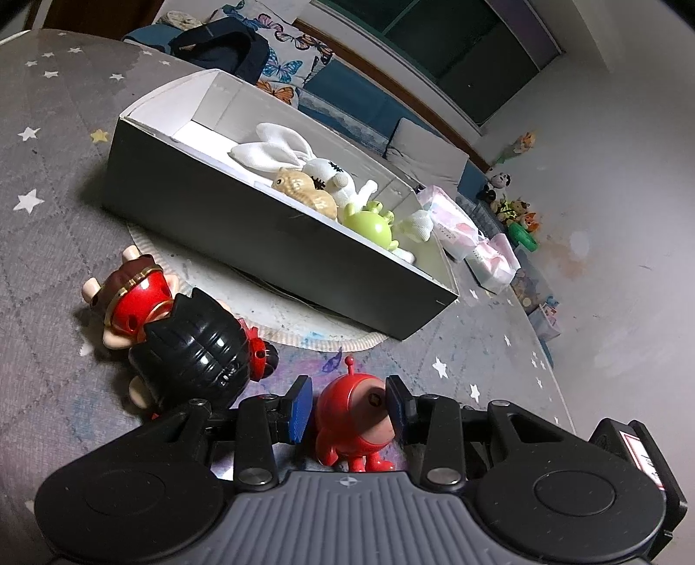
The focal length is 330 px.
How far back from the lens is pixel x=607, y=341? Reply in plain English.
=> The camera is separated from pixel x=607, y=341 by 61.7 in.
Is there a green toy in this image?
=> Yes.
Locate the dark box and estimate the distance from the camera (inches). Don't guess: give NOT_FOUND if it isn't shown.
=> x=269, y=234, 7.7 in
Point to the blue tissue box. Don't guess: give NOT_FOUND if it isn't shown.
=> NOT_FOUND
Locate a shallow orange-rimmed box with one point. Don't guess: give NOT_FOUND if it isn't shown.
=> NOT_FOUND
